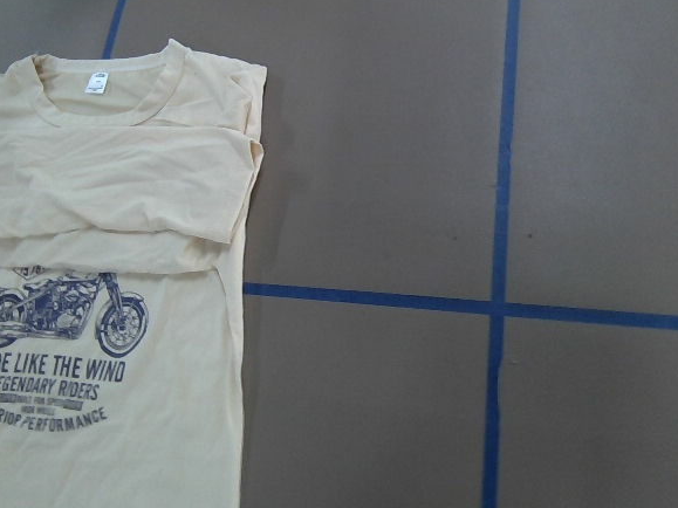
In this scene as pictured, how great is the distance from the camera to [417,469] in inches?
14.89

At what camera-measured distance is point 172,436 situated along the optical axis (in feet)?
1.395

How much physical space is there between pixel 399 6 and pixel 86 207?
1.123 feet

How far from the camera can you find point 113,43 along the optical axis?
0.557 meters

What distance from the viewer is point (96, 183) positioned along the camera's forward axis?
1.675ft

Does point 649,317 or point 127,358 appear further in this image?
point 127,358

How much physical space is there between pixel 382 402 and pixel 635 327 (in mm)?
182

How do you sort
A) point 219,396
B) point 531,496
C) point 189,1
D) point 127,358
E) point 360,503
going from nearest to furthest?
point 531,496 < point 360,503 < point 219,396 < point 127,358 < point 189,1

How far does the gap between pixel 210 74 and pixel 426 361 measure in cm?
32.7

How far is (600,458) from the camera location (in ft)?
1.164

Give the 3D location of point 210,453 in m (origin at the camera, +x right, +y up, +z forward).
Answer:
(-0.098, -0.152, 0.414)

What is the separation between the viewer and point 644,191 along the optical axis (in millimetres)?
394

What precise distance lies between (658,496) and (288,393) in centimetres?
25.3

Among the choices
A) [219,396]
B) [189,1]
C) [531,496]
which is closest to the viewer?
[531,496]

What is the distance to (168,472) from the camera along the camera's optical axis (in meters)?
0.418

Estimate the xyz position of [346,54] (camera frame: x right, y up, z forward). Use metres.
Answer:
(0.006, 0.181, 0.486)

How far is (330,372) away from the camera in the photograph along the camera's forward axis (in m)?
0.411

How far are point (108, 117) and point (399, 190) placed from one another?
30.4cm

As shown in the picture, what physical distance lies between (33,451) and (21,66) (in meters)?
0.391

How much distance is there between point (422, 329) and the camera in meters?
0.404

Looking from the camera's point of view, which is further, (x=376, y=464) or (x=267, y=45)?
(x=267, y=45)

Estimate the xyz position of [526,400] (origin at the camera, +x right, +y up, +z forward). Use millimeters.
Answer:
(129, -101, 374)
